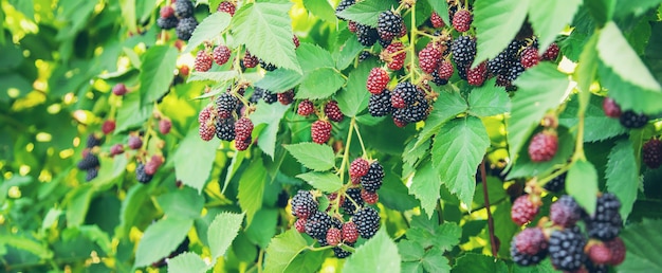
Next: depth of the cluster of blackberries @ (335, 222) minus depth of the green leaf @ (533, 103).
around 16.4 centimeters
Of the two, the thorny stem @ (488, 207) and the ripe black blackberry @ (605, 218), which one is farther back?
the thorny stem
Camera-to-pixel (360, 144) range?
around 89.4 centimeters
